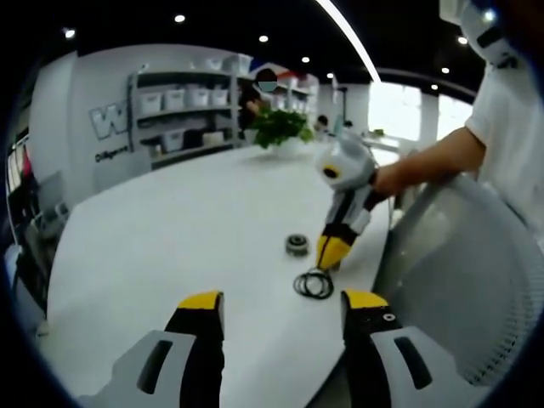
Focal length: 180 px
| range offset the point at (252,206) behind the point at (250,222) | 2.6 inches |
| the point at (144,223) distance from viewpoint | 15.1 inches |
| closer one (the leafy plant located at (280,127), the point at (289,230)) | the point at (289,230) |
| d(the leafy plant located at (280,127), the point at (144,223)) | 29.3 inches |
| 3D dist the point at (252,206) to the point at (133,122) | 79.6 inches |
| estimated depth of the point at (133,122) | 53.2 inches |
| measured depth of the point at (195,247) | 12.3 inches |
